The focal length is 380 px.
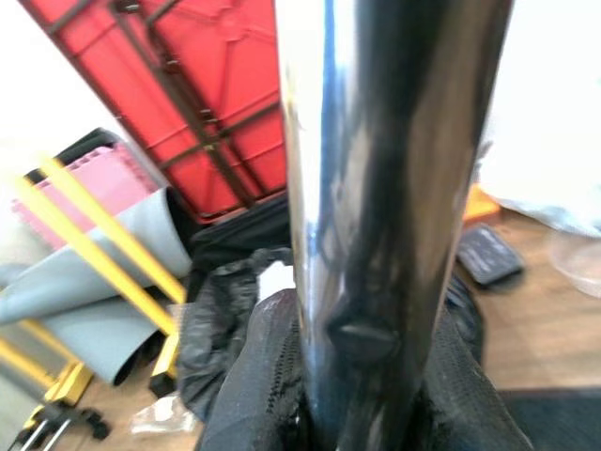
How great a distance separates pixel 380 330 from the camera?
0.064 meters

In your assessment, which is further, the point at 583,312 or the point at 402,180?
the point at 583,312

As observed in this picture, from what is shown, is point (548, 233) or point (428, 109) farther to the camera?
point (548, 233)

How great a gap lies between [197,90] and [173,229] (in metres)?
0.375

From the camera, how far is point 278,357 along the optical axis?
7.1cm

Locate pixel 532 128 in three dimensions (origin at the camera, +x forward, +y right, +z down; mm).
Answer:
(749, 459, -182)

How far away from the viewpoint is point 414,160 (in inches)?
2.08

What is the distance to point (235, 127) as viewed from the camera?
1014 millimetres

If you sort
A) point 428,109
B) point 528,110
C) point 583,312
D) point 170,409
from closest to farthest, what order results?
point 428,109
point 583,312
point 528,110
point 170,409

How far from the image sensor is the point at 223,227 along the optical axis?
0.844m

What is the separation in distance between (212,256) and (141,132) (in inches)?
18.50

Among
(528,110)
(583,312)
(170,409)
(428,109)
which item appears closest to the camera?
(428,109)

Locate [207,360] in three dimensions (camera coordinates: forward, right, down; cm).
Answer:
(65.5, -15.9, 24.0)

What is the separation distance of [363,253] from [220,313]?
0.726 metres

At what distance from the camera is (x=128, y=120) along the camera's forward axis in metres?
1.068

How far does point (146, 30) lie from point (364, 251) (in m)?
1.005

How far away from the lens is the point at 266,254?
0.824 metres

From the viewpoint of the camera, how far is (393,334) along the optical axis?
0.212ft

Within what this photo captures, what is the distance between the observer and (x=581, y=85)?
671 millimetres

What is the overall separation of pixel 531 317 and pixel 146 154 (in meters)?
1.029

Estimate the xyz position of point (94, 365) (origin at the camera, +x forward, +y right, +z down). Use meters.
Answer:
(1.083, -0.583, 0.410)

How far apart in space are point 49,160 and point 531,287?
105.8 centimetres

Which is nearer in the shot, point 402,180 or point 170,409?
point 402,180
